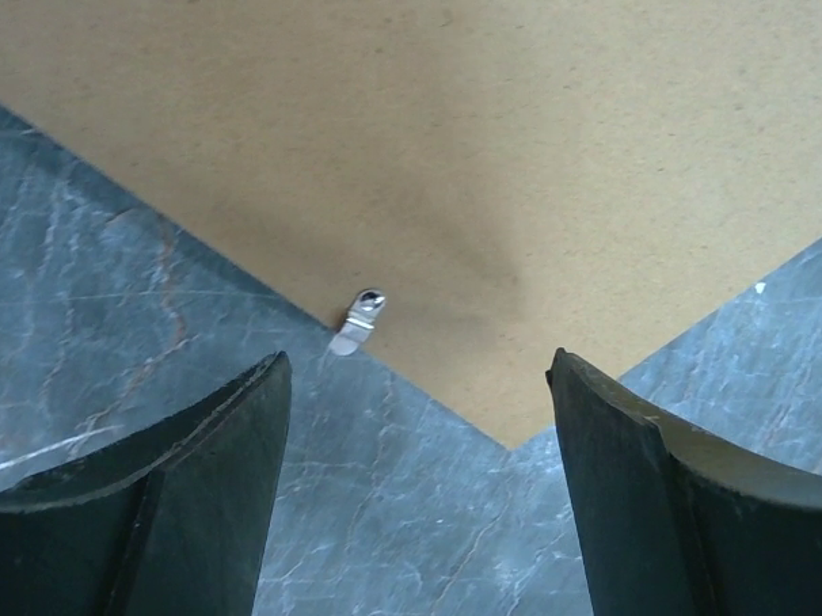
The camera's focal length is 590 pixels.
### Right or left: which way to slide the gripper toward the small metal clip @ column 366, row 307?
left

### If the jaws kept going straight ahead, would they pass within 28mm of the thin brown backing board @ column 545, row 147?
no

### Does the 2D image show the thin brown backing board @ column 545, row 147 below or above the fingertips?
above

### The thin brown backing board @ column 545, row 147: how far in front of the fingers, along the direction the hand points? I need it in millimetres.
33mm

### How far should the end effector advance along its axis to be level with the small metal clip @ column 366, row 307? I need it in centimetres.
1.4cm

